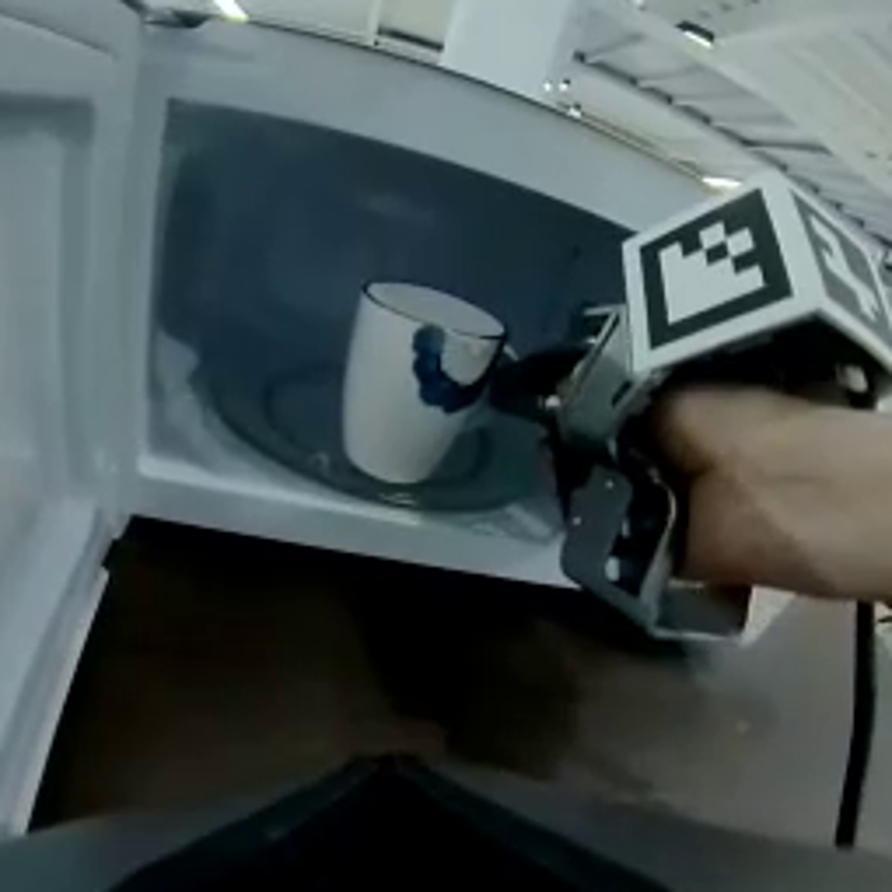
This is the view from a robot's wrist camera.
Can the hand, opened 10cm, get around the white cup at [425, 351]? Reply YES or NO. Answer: YES
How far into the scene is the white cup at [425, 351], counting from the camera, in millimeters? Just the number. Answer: 248
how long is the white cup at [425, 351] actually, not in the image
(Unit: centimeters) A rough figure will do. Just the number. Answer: 11
